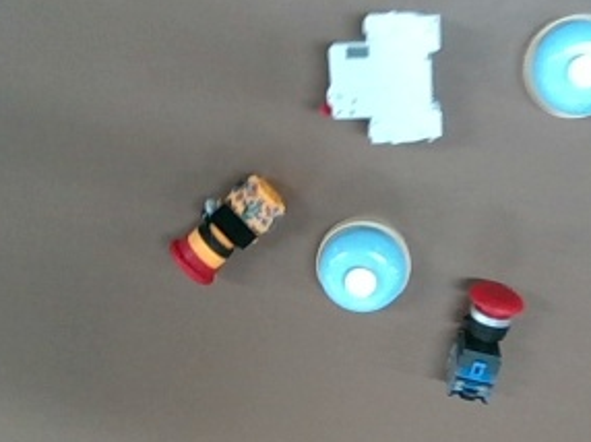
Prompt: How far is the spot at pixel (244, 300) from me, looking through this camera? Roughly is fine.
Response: 57 centimeters, roughly.

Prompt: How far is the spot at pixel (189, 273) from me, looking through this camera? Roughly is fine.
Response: 53 centimeters, roughly.

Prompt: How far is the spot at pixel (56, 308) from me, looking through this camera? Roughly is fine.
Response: 59 centimeters, roughly.

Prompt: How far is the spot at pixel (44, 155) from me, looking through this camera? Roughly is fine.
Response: 56 centimeters, roughly.

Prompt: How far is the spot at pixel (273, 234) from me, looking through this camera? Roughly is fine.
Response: 56 centimeters, roughly.

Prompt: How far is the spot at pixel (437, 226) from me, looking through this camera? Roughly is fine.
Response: 54 centimeters, roughly.

